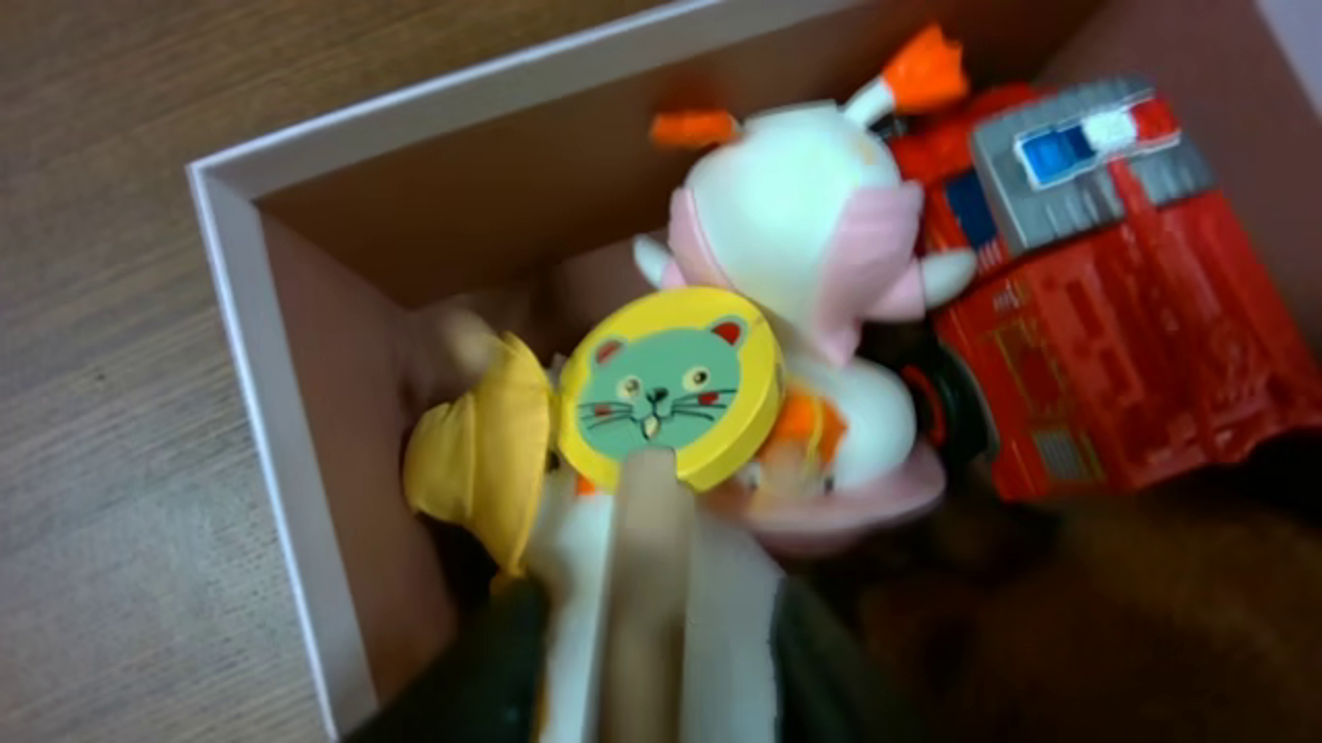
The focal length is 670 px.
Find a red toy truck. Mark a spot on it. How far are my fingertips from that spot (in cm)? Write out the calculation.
Where the fingertips would meet: at (655, 610), depth ≈ 9.5 cm
Red toy truck: at (1118, 370), depth ≈ 12.0 cm
Ahead = object depth - fingertip depth = 12.0 - 9.5 = 2.5 cm
Right of the fingertips ≈ 8.3 cm
Down from the fingertips ≈ -3.4 cm
Straight-line distance = sqrt(ahead^2 + right^2 + down^2) = sqrt(2.5^2 + 8.3^2 + (-3.4)^2) = 9.3 cm
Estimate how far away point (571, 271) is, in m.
0.197
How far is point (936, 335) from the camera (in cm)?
15.9
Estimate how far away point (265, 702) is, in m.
0.181
